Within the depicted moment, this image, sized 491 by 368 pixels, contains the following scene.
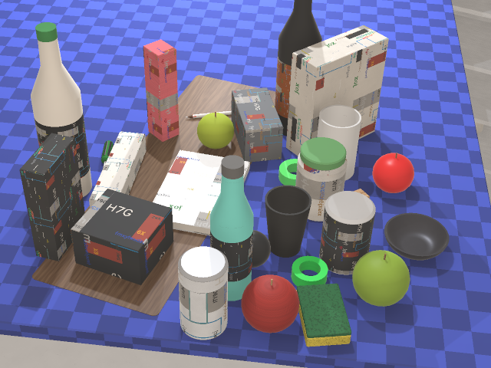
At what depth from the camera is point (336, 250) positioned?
3.841 feet

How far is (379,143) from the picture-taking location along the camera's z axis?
1.469m

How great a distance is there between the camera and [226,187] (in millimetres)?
1044

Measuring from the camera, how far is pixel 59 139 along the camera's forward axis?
1.167m

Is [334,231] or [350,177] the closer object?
[334,231]

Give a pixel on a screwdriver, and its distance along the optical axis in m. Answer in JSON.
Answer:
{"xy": [107, 151], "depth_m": 1.406}

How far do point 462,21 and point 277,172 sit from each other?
61.09 inches

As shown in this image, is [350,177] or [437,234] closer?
[437,234]

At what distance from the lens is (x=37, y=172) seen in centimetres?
110.5

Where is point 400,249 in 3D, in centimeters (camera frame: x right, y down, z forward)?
(23.4, 9.9, 120.6)

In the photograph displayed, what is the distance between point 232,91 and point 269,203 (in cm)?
33.1

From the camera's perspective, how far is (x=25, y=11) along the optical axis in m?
1.850

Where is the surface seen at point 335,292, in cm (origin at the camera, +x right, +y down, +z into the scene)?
(12.9, 15.6, 113.9)

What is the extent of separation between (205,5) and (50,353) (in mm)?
1073

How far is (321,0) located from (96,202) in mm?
954

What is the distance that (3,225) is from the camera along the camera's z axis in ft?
4.171

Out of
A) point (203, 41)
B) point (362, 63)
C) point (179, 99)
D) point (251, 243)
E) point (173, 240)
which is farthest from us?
point (203, 41)

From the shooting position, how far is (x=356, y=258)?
3.867 ft
